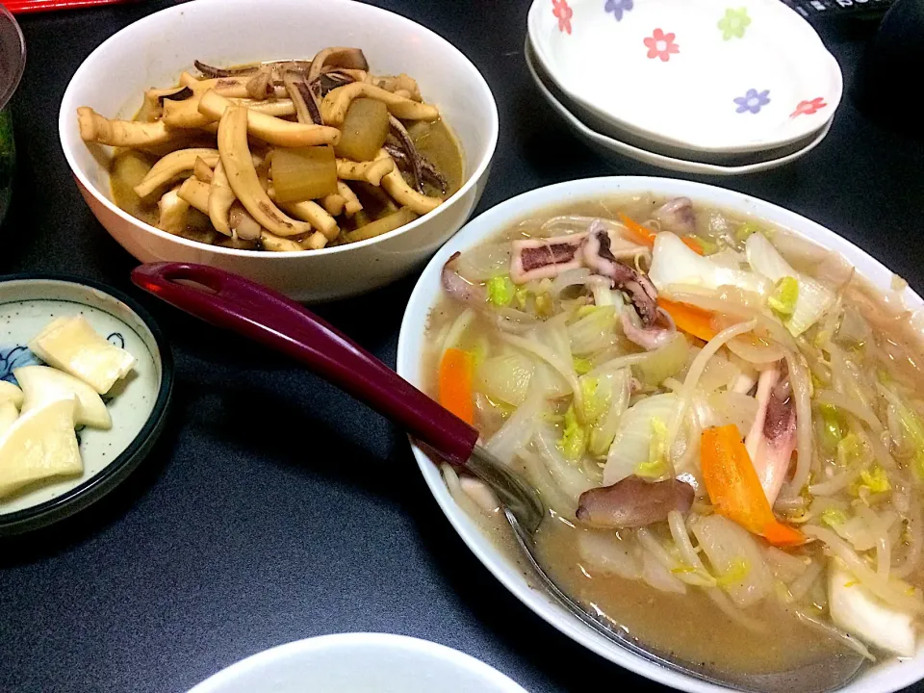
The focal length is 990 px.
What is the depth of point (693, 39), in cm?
57.0
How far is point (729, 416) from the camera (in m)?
0.38
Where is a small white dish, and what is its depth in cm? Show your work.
Location: (658, 157)
Endpoints: (540, 90), (800, 157)
Apparent size = sqrt((800 - 540)**2 + (157 - 90)**2) = 268 px
Physical size ~ 13.0 cm
Distance = focal length * physical size / apparent size = 990 * 13.0 / 268 = 48.0 cm
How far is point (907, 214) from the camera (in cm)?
53.8
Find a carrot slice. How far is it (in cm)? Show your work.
Location: (739, 486)
Endpoints: (704, 430), (778, 545)
Apparent size = sqrt((778 - 704)**2 + (545 - 430)**2) = 137 px
Physical size ~ 5.0 cm
Distance = focal length * physical size / apparent size = 990 * 5.0 / 137 = 36.1 cm
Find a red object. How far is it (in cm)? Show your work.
Location: (308, 346)
Endpoints: (143, 266), (475, 442)
Apparent size = sqrt((475 - 143)**2 + (442 - 266)**2) = 376 px
Physical size ~ 12.4 cm
Distance = focal length * physical size / apparent size = 990 * 12.4 / 376 = 32.6 cm
